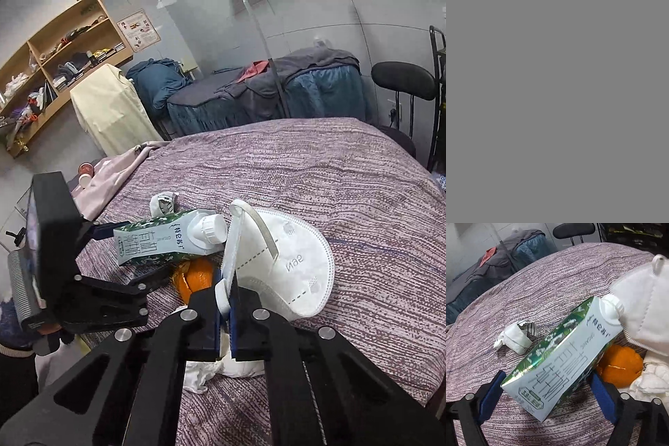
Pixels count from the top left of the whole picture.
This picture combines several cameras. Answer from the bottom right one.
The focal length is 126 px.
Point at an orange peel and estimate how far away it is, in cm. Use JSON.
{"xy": [619, 366], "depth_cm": 10.9}
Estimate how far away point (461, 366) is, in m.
0.227
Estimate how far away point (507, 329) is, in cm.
13.5
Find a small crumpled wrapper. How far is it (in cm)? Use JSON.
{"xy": [517, 335], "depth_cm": 13.0}
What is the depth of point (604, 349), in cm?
10.1
